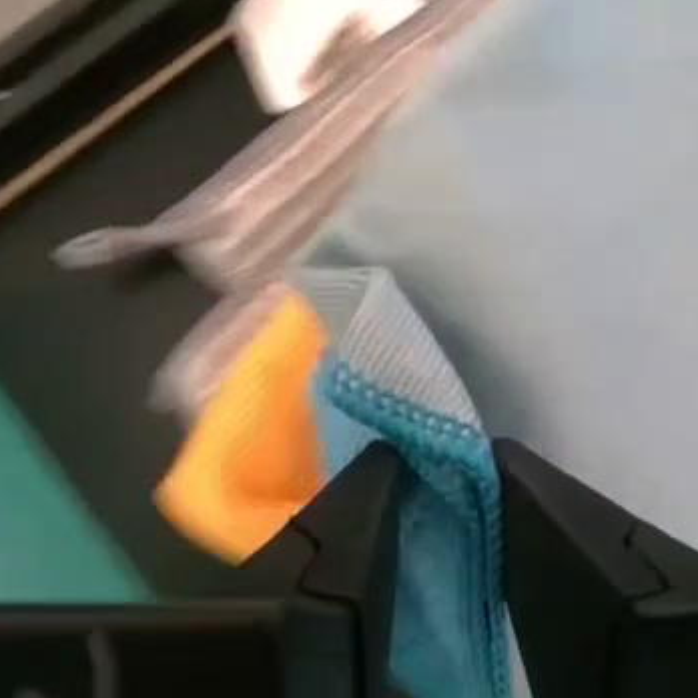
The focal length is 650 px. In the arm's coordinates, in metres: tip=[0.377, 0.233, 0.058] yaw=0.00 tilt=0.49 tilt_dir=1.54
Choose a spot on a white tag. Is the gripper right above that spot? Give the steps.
White tag: at (293, 25)
Where the gripper would land: (446, 472)
Offset right in the picture ≈ -0.035 m
Offset up in the picture ≈ 0.122 m
Picture right, in the arm's axes = (cos(yaw), sin(yaw)) = (cos(0.00), sin(0.00)) = (1.000, 0.000)
Picture up, in the arm's axes = (-sin(yaw), cos(yaw)) = (0.000, 1.000)
Move = offset right × picture right + offset up × picture up = -0.035 × (1.000, 0.000) + 0.122 × (0.000, 1.000) = (-0.035, 0.122) m
Goal = tip + move = (0.377, 0.233) + (-0.035, 0.122) = (0.342, 0.355) m
Length of the move = √((-0.035)² + 0.122²) = 0.127 m
Lined up (within 0.02 m)? 0.127 ≥ 0.02, so no
